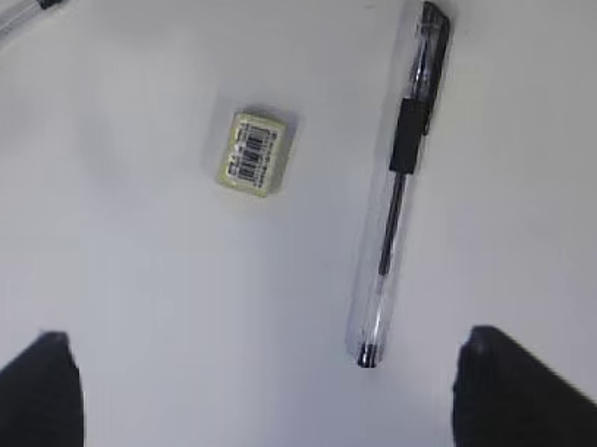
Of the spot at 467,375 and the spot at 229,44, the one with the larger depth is the spot at 229,44.
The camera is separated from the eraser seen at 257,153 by 0.294 m.
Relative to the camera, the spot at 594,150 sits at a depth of 0.291 m.
